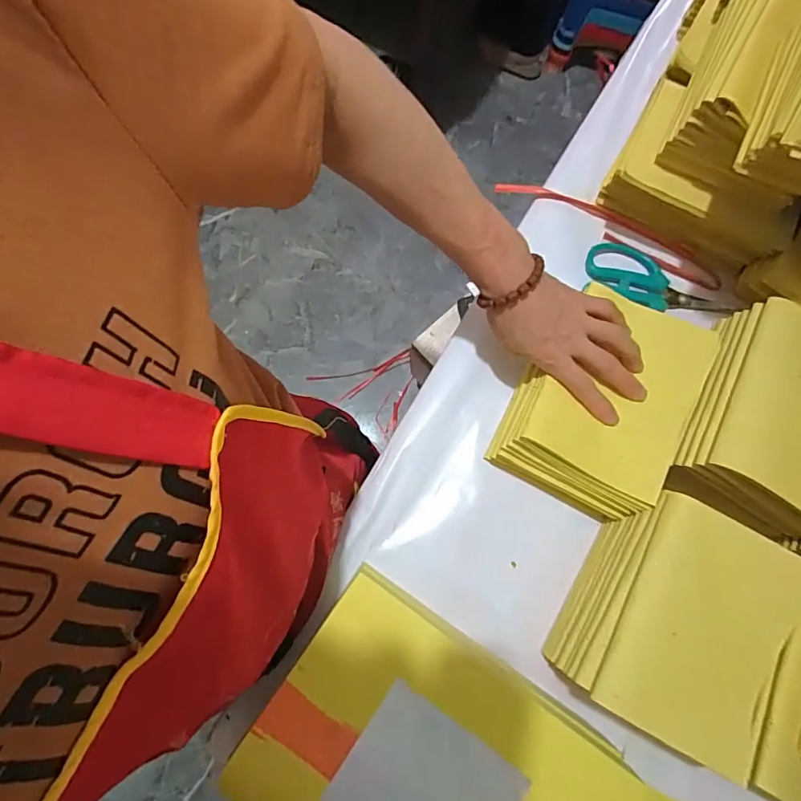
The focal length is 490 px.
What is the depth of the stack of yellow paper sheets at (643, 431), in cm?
42.8
